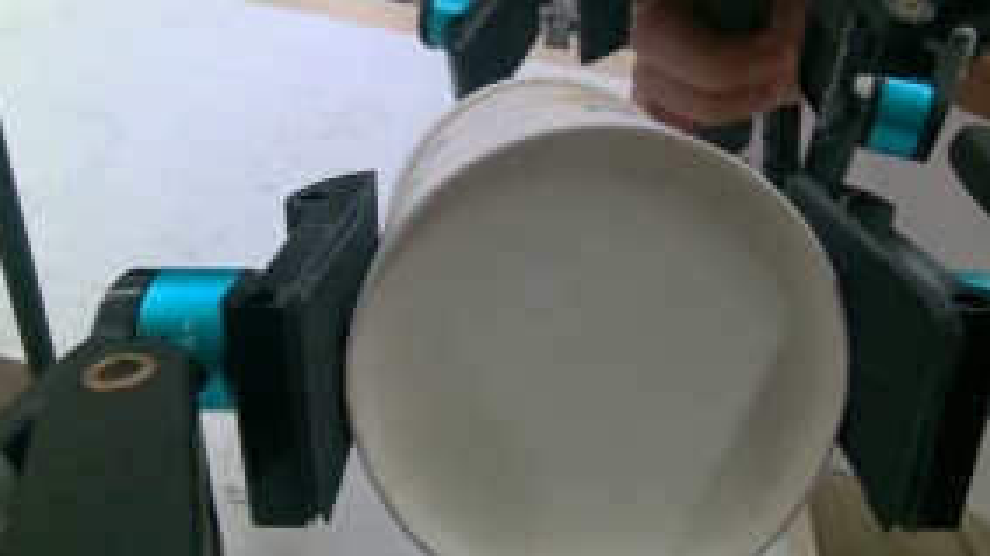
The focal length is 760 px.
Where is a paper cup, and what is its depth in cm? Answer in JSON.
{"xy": [596, 375], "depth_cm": 8.3}
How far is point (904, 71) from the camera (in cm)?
16.0
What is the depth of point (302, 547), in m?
0.208
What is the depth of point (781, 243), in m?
0.081
